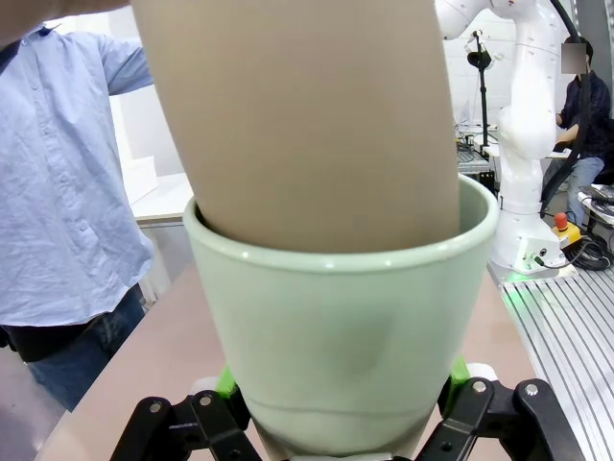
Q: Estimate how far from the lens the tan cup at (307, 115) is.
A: 54 mm
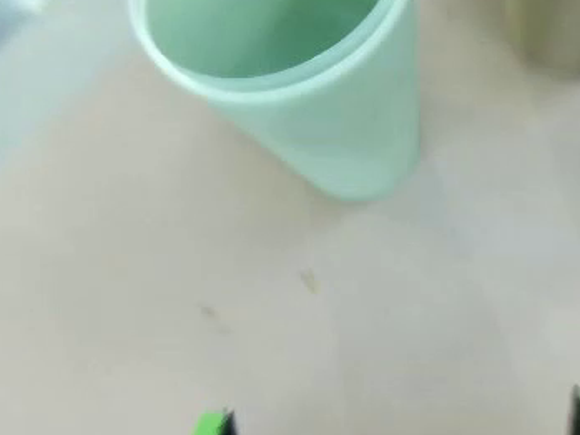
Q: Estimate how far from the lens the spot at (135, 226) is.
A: 347 mm
